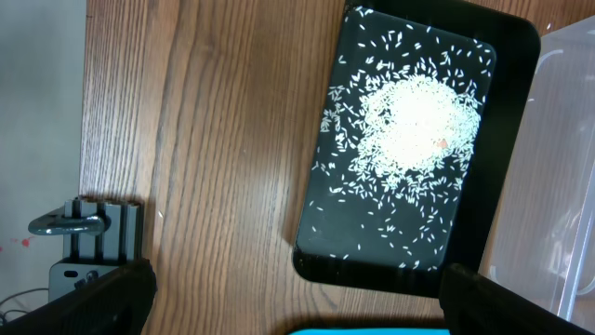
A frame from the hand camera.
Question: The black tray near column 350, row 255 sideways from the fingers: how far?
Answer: 0.054 m right.

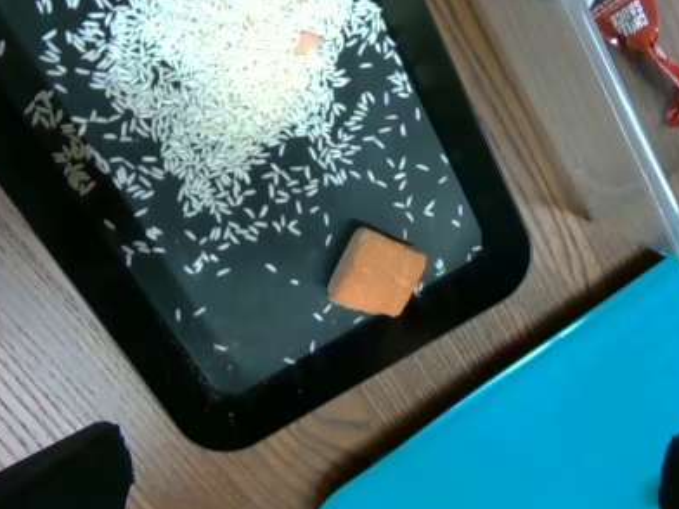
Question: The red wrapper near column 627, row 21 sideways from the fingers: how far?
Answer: 0.116 m right.

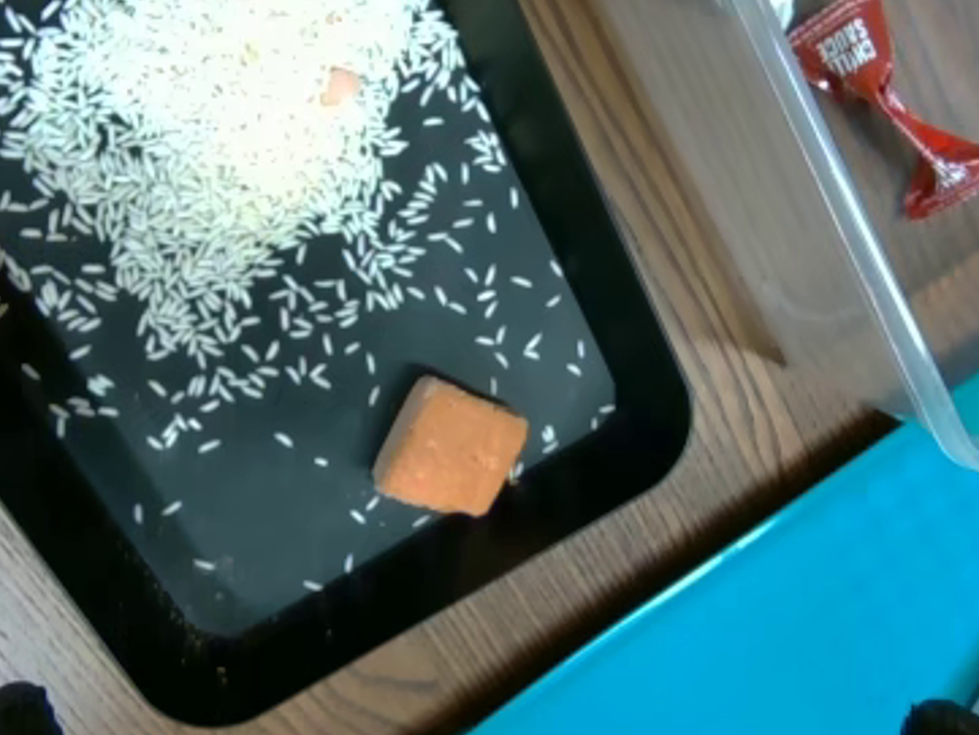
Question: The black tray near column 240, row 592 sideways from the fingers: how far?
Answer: 0.080 m left.

